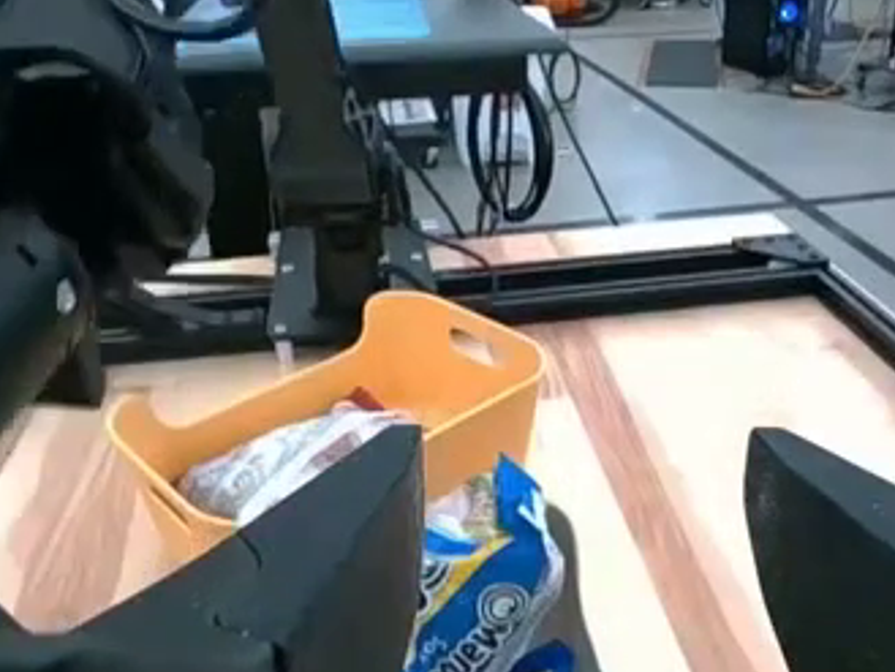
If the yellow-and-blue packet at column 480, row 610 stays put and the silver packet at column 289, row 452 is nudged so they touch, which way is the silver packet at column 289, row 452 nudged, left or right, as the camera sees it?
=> right
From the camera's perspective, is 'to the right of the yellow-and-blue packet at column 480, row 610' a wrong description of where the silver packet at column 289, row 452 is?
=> yes
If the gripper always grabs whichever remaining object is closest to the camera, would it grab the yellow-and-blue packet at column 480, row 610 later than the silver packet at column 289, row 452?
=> no
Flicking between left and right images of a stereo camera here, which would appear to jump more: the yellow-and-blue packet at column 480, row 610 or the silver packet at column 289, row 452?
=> the yellow-and-blue packet
